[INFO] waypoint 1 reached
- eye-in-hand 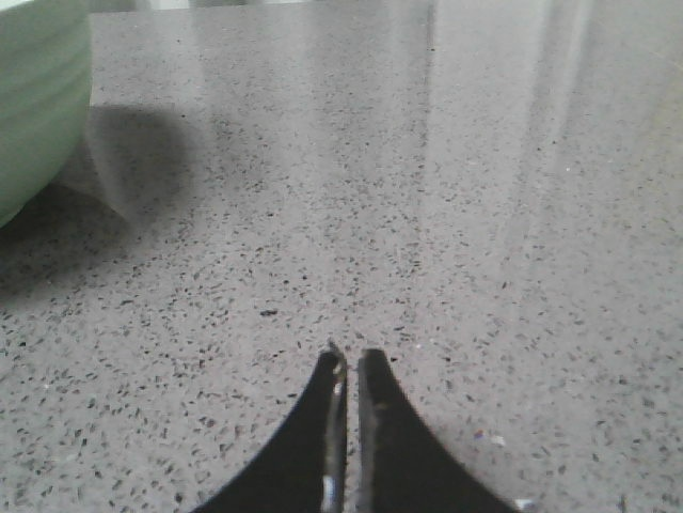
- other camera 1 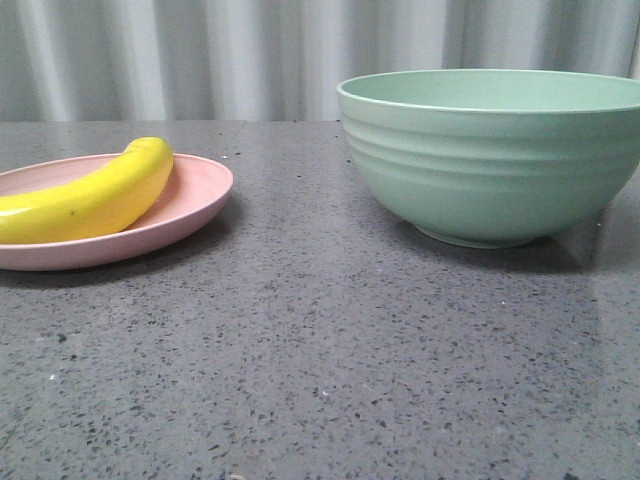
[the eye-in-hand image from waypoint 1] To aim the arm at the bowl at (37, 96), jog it 11.0 centimeters left and 5.4 centimeters up.
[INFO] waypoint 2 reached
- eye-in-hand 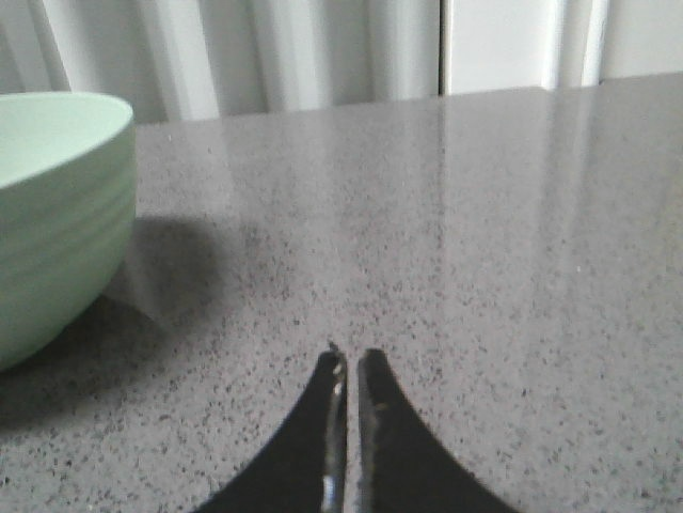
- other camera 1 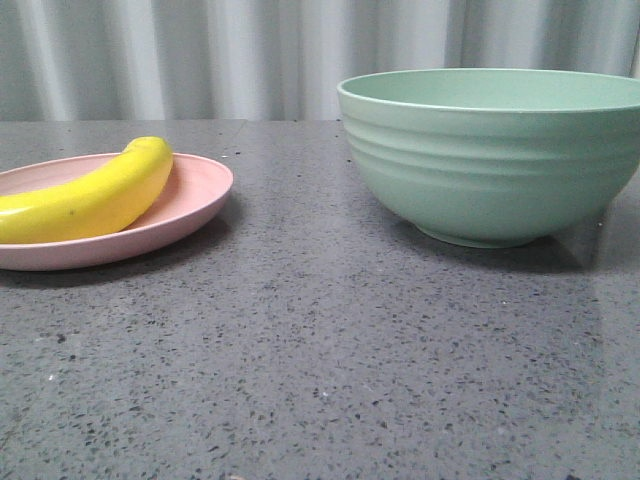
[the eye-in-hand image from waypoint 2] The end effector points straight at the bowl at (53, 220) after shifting 10.7 centimeters left and 1.1 centimeters up.
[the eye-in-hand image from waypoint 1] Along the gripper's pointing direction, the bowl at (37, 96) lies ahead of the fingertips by 9.9 centimeters.
